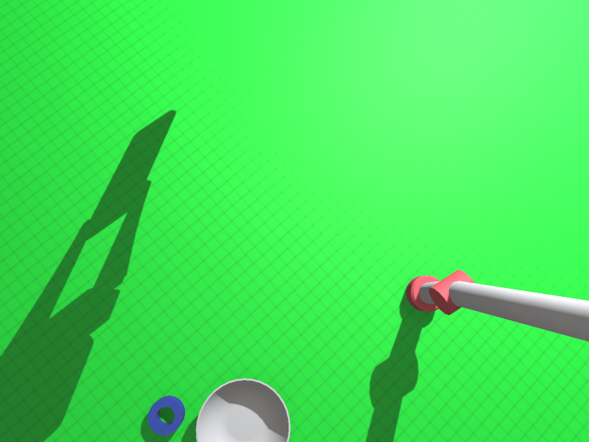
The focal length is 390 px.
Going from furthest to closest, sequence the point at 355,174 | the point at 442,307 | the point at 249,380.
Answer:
the point at 355,174
the point at 249,380
the point at 442,307

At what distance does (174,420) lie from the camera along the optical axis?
67.8 centimetres

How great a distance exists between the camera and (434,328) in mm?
751

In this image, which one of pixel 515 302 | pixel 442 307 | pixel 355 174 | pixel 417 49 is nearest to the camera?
pixel 515 302

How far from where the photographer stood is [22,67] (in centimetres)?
81.6

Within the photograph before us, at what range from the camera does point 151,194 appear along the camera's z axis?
0.775 m

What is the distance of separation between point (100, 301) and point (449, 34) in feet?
3.088

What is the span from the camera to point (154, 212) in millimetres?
769

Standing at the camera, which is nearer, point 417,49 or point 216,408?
point 216,408

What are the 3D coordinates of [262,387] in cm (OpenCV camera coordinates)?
(-5.7, 29.8, 68.9)

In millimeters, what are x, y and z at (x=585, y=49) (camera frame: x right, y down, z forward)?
(677, -398, 895)

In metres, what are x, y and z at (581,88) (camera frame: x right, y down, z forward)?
(0.651, -0.302, 0.874)

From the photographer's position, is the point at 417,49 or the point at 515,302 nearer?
the point at 515,302

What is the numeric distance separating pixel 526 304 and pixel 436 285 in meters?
0.187

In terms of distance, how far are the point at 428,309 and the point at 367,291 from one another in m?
0.115

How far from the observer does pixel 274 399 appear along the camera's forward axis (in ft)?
2.255

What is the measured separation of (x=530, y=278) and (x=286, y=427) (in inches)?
22.00

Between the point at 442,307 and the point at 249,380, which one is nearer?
the point at 442,307

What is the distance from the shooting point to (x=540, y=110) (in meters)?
0.858

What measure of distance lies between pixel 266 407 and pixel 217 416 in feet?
0.288

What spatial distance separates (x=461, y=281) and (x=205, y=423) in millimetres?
499

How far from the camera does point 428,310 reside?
72.5 cm

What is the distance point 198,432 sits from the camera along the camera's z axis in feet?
2.149
